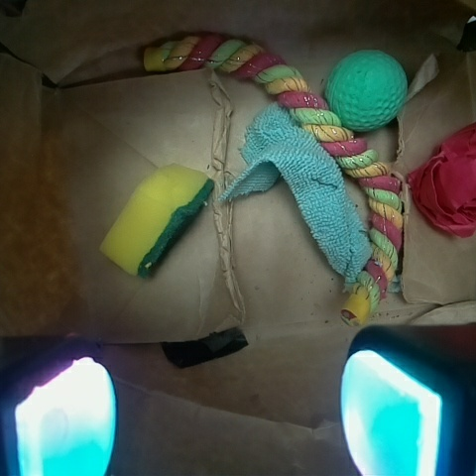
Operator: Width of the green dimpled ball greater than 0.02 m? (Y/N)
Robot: Y
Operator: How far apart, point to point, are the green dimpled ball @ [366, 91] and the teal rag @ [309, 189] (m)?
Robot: roughly 0.055 m
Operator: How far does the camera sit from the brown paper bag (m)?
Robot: roughly 0.153 m
